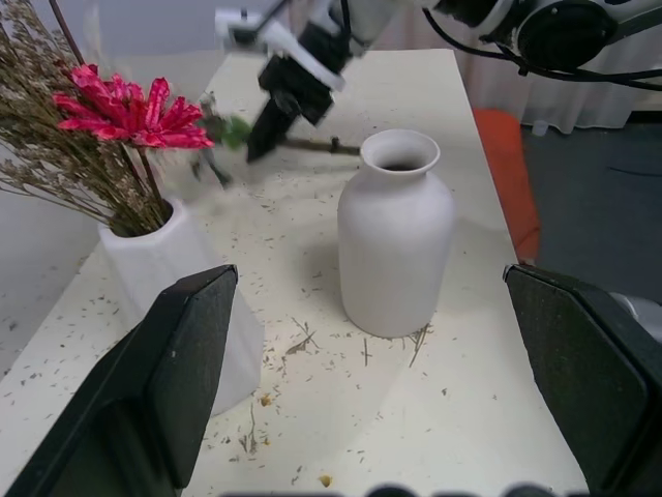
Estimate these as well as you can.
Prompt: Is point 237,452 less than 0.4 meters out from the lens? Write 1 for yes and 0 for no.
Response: 1

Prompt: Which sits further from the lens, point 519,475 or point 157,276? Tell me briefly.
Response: Point 519,475.

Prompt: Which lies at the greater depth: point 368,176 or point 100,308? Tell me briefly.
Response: Probably point 100,308.

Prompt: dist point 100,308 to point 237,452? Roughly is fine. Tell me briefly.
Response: approx 0.17 meters

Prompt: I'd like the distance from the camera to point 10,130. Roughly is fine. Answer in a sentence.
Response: The depth is 0.14 meters.

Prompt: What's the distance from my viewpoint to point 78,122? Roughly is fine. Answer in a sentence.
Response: Point 78,122 sits about 0.15 meters away.

